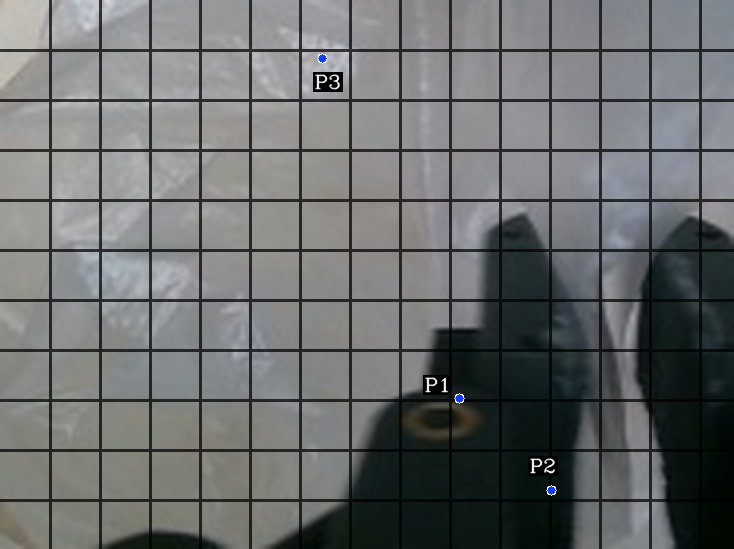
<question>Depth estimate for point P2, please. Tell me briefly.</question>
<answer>About 7.8 cm.</answer>
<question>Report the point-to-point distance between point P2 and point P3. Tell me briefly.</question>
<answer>Roughly 11.0 cm.</answer>
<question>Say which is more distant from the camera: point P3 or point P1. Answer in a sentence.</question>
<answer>My answer is point P3.</answer>
